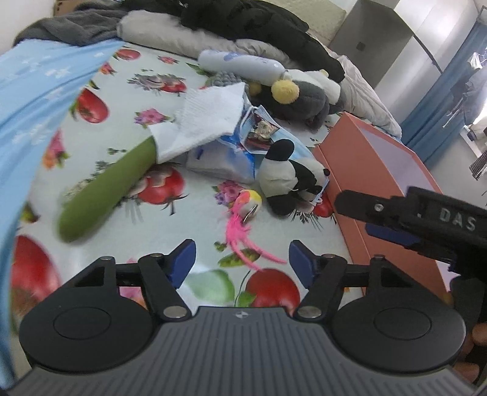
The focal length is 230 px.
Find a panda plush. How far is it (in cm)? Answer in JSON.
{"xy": [289, 176], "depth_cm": 30.0}
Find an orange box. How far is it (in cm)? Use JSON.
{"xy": [374, 170], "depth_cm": 29.8}
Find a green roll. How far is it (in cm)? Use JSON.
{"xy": [106, 189], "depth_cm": 20.3}
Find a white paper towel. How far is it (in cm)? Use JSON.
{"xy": [210, 119], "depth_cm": 27.5}
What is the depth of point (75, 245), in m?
0.173
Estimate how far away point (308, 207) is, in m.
0.350
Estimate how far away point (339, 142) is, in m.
0.378
